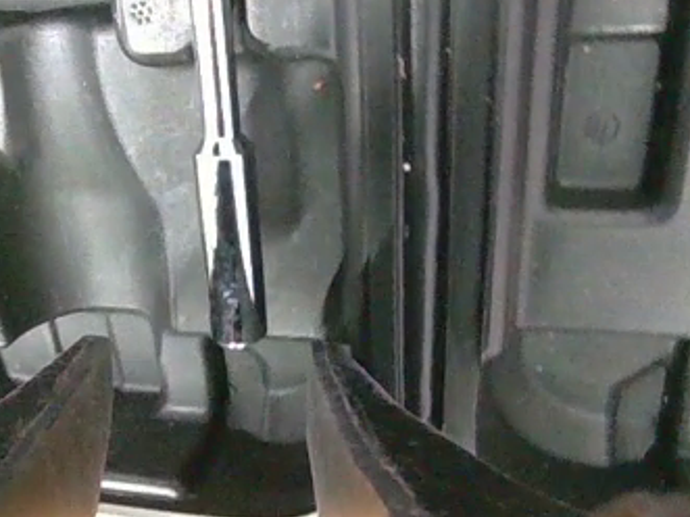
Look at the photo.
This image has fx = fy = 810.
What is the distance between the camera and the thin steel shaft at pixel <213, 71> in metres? 0.115m
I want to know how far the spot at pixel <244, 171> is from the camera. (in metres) 0.122m
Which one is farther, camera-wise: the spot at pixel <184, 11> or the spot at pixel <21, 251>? the spot at pixel <21, 251>
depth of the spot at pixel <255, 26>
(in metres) 0.112m
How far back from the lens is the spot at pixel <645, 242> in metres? 0.120m
